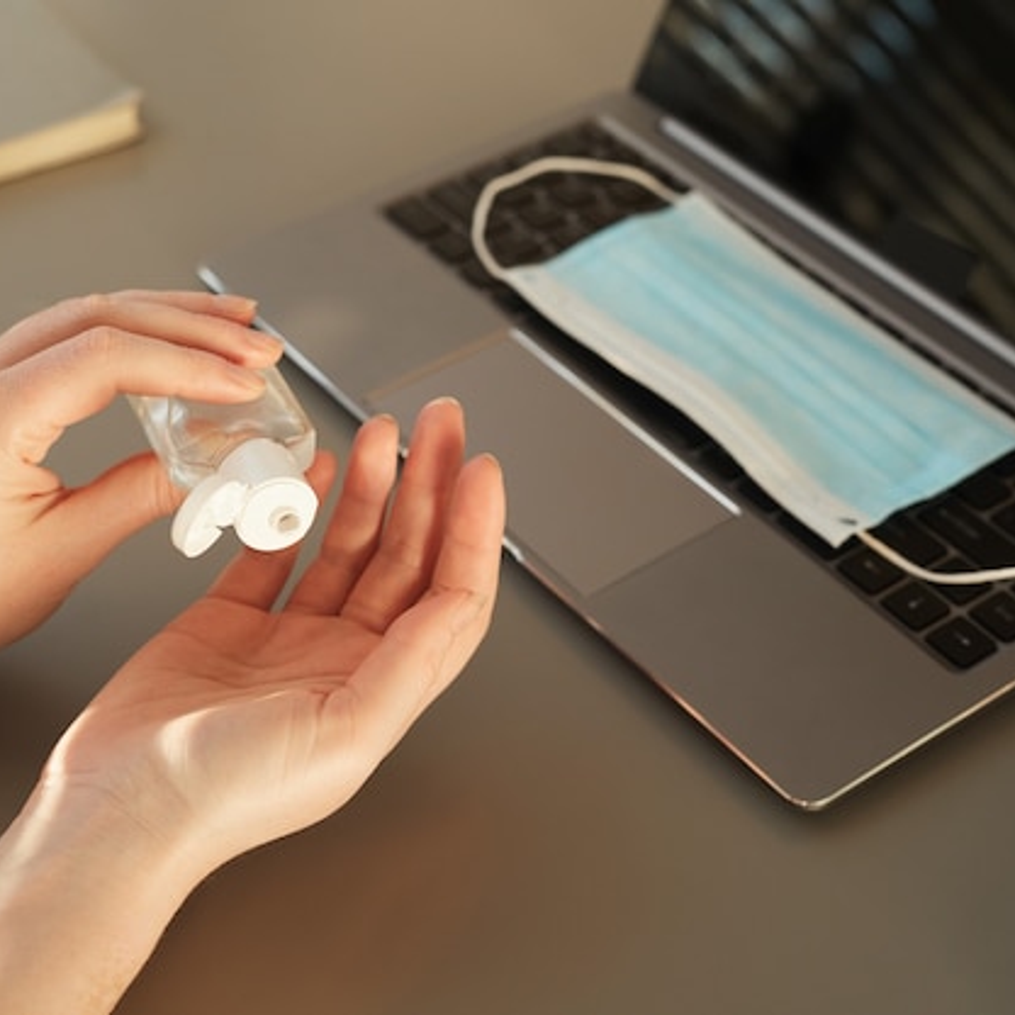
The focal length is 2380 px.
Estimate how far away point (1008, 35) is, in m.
0.909
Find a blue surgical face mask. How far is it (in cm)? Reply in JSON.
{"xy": [770, 363], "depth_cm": 92.3}
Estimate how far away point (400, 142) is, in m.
1.054
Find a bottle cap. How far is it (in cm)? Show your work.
Pixel: (249, 502)
Edges: (171, 531), (305, 480)
Apparent size = sqrt((305 - 171)**2 + (531 - 480)**2) = 143 px
Real size ~ 4.4 cm
Depth = focal length * real size / apparent size = 2380 * 4.4 / 143 = 73.2 cm
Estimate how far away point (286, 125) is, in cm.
106.3
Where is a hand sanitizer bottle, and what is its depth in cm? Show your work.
Pixel: (234, 466)
Edges: (132, 395), (307, 526)
Apparent size = sqrt((307 - 132)**2 + (526 - 395)**2) = 219 px
Real size ~ 6.8 cm
Depth = focal length * real size / apparent size = 2380 * 6.8 / 219 = 73.9 cm
